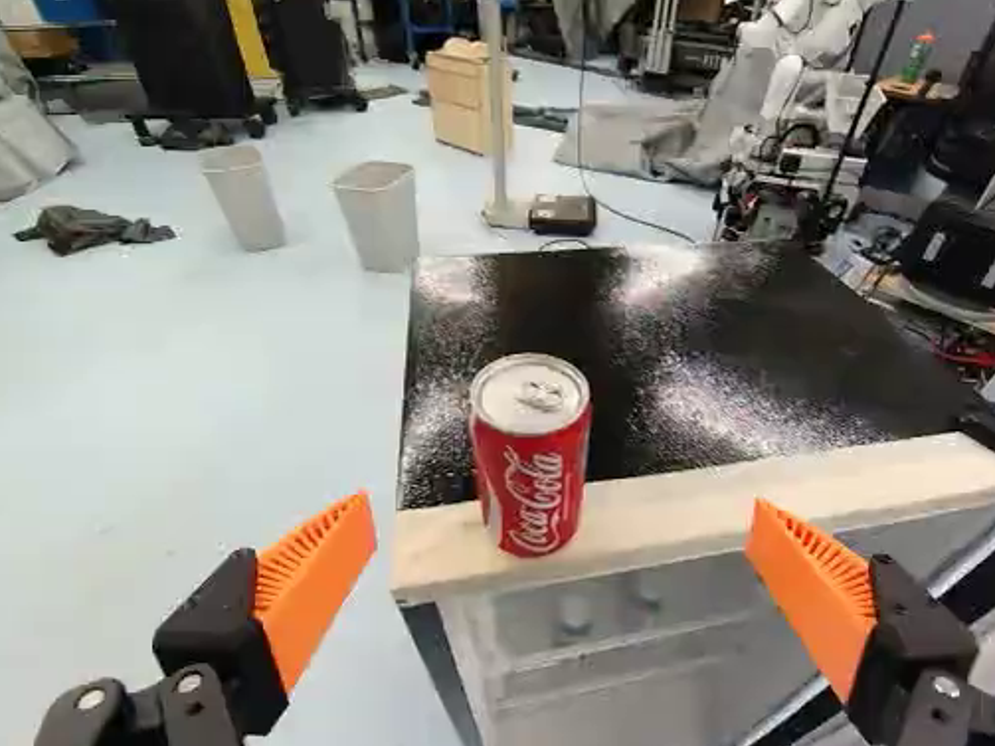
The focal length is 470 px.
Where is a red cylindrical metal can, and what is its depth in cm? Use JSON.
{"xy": [533, 458], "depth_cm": 23.0}
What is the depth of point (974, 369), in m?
1.441
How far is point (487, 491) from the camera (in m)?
0.256
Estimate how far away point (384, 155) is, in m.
3.347
